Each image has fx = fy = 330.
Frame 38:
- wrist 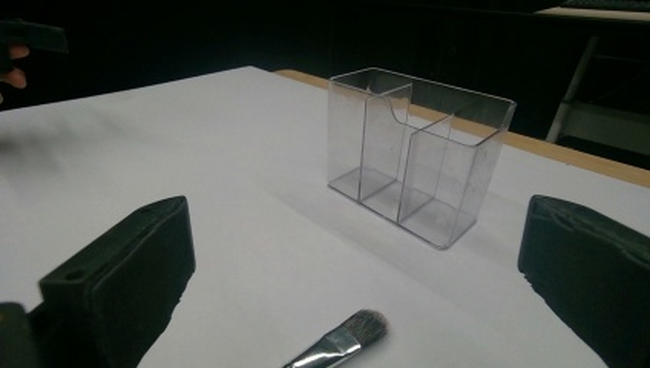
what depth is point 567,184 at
33.1 cm
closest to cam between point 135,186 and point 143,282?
point 143,282
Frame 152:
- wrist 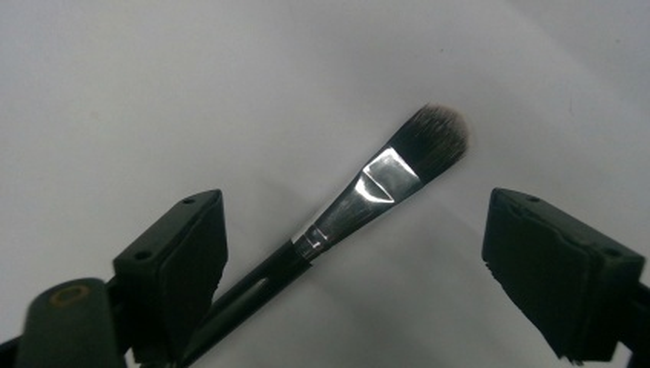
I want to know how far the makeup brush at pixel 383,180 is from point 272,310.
6.2 cm
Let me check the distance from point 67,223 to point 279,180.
7.9 cm
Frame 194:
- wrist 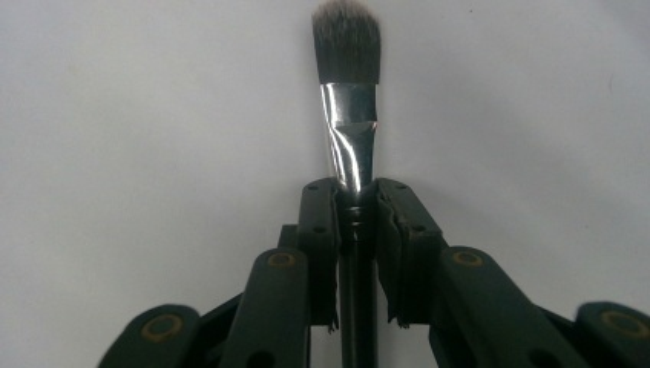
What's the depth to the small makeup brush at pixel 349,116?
8.5 cm
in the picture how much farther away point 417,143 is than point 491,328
5.5 cm
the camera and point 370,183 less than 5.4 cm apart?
no
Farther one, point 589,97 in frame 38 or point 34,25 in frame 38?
point 589,97 in frame 38
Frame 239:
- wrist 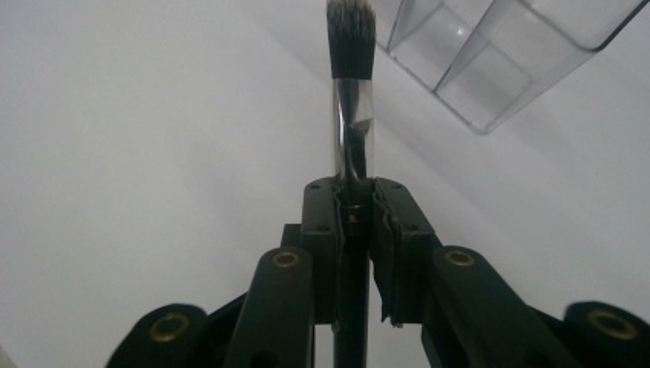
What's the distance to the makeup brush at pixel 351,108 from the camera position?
7.8 cm
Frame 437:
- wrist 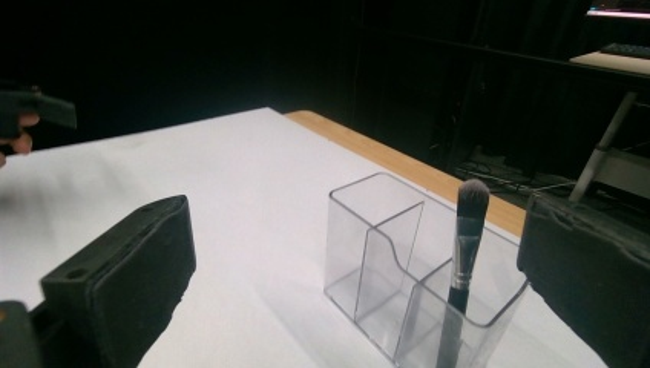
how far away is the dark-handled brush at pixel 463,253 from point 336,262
9.5 cm
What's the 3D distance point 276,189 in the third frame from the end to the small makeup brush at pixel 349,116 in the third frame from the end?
3.7 cm
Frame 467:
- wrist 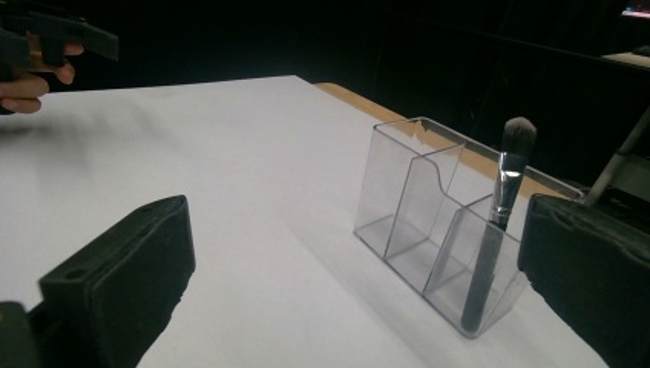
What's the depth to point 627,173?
132.7 cm
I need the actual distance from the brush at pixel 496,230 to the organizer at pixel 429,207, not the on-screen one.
4.5 cm
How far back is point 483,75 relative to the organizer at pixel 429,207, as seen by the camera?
126.8 cm
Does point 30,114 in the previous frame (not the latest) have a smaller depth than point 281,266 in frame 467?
no
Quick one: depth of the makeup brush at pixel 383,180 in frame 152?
11.2 cm
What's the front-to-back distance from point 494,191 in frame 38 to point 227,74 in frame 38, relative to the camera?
33.0 cm
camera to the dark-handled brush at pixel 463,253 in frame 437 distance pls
21.2 cm
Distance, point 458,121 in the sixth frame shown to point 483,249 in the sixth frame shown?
156.7 cm
